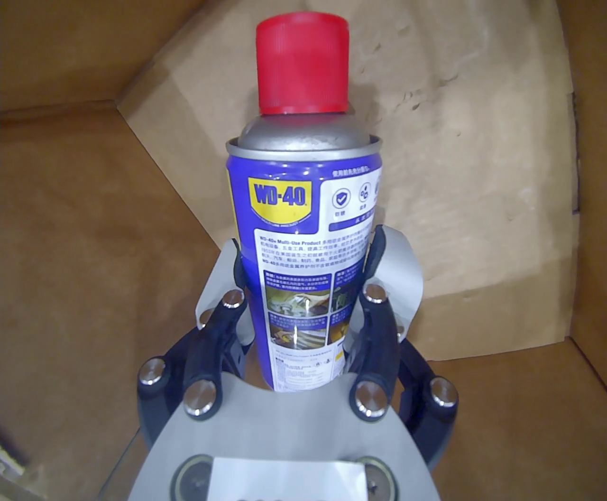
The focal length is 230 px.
**Say whether the point at 427,156 is located less than 80 millimetres from the camera that shot this.**
no

**Compute the depth of the point at 98,31 in camera coordinates. [millimetres] Leave out the unit.**
78

**Estimate how far from the lens the point at 266,109 is. [millimetres] Leave out the unit.**
80

